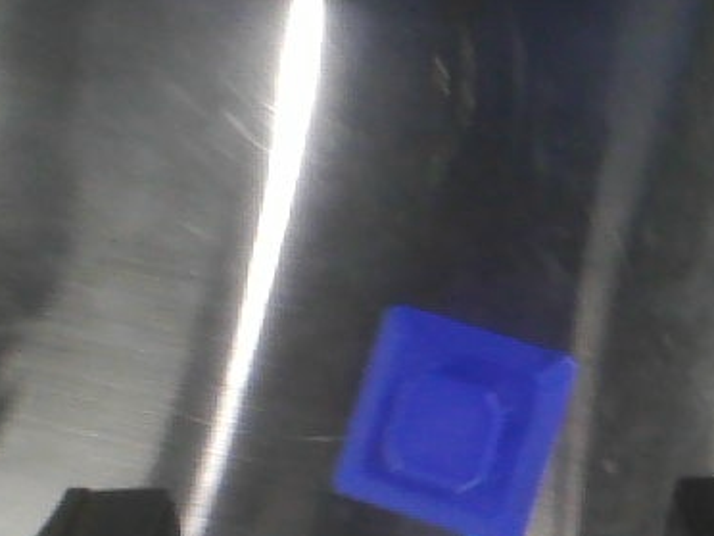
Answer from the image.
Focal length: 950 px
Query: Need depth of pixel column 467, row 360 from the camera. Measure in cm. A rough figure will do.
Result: 23
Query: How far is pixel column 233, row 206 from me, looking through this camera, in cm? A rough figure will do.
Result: 28
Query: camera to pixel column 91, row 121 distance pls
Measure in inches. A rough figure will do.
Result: 12
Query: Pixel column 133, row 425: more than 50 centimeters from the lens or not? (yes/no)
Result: No
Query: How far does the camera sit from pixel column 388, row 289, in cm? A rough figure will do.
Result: 27
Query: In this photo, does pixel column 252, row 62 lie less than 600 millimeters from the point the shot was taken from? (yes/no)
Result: Yes
